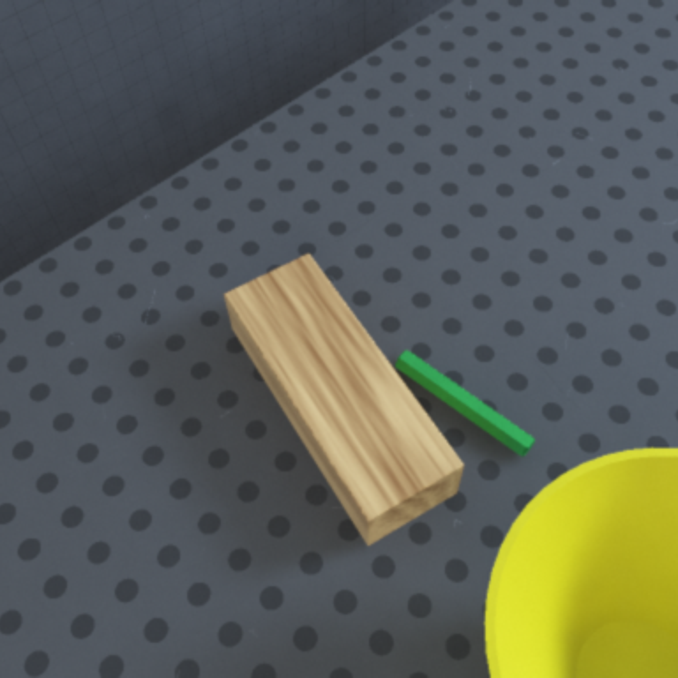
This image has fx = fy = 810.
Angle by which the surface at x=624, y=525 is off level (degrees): 60°
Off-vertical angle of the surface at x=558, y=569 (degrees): 30°
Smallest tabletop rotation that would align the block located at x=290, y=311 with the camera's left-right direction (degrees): 59°
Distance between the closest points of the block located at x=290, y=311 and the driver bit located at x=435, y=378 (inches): 0.3 inches
